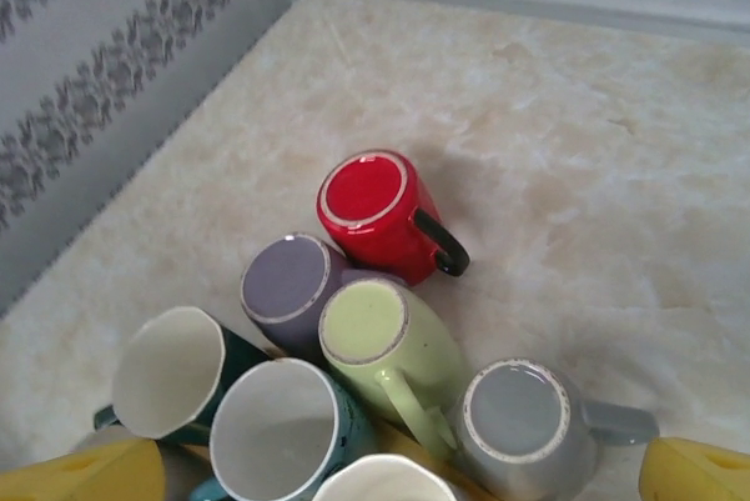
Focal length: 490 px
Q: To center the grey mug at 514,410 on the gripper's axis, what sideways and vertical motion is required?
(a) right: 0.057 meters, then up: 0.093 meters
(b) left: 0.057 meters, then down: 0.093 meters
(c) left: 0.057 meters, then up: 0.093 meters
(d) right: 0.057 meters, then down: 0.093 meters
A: d
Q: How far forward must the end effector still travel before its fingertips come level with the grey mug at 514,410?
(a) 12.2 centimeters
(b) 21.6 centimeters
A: a
